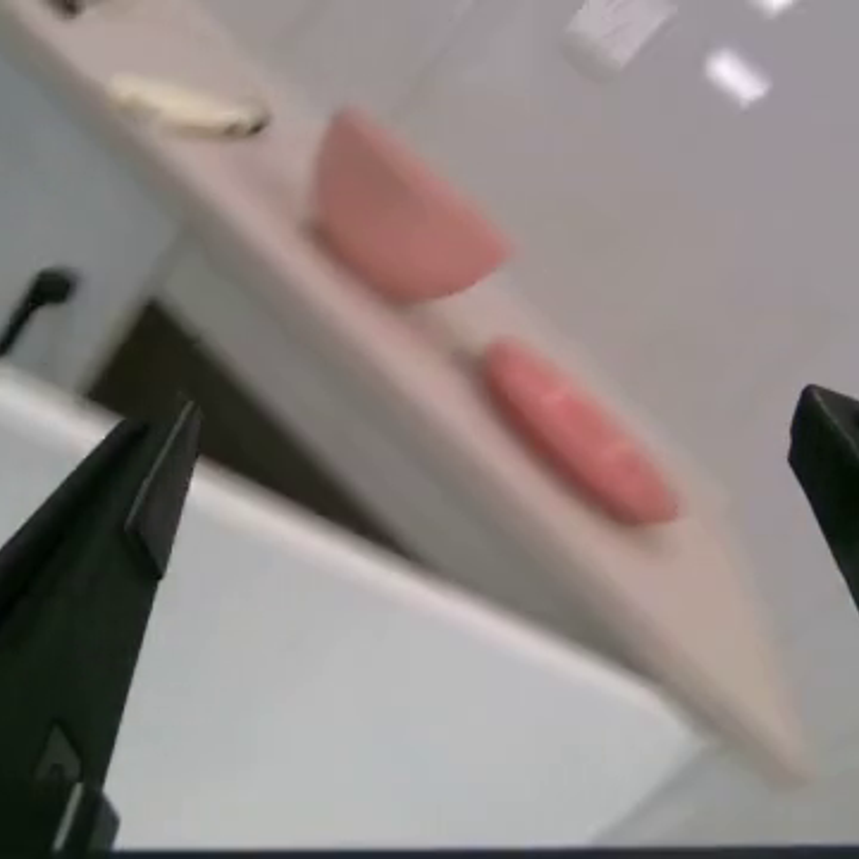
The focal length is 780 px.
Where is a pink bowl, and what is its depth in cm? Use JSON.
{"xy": [409, 235], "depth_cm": 46.3}
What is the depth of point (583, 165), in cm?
94.3
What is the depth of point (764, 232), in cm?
88.7
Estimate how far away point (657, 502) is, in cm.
47.4
